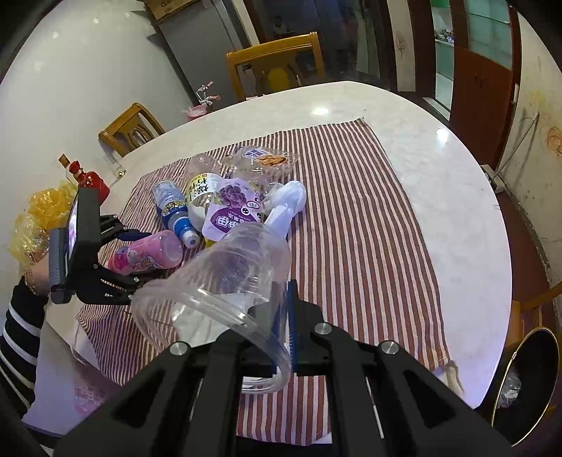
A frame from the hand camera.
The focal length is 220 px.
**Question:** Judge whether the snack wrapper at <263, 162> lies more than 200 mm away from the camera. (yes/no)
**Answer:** Yes

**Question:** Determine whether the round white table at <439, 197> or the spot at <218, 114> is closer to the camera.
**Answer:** The round white table at <439, 197>

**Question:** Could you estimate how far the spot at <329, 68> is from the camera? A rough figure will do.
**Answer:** 2146 mm

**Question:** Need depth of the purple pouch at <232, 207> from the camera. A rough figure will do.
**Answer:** 251 mm

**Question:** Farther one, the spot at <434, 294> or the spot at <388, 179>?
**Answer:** The spot at <388, 179>

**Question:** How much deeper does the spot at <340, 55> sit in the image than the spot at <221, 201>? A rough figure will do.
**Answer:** 1737 mm

